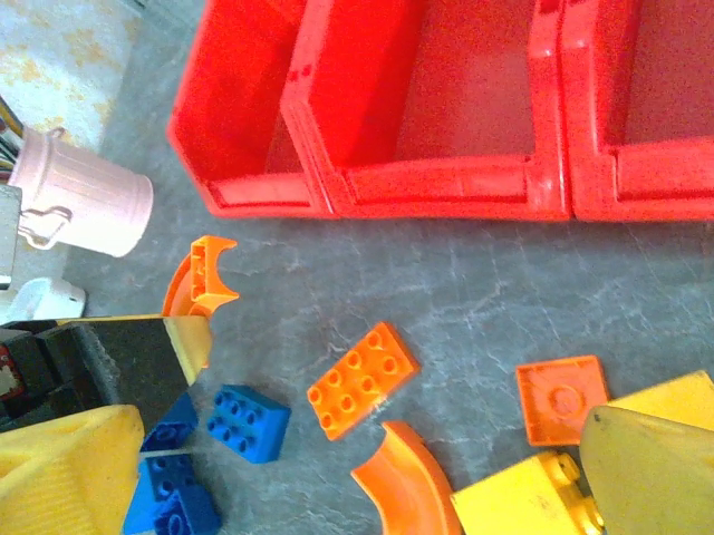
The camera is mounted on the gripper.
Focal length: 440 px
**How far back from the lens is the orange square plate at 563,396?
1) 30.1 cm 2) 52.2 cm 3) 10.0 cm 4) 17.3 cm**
4)

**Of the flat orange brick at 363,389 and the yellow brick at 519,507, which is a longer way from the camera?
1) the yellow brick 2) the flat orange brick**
2)

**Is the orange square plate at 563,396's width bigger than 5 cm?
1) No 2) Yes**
1)

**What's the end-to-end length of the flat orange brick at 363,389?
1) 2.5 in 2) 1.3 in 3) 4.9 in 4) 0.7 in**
1)

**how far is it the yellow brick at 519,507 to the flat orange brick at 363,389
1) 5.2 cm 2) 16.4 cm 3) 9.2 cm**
3)

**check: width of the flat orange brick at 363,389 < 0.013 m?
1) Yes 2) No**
2)

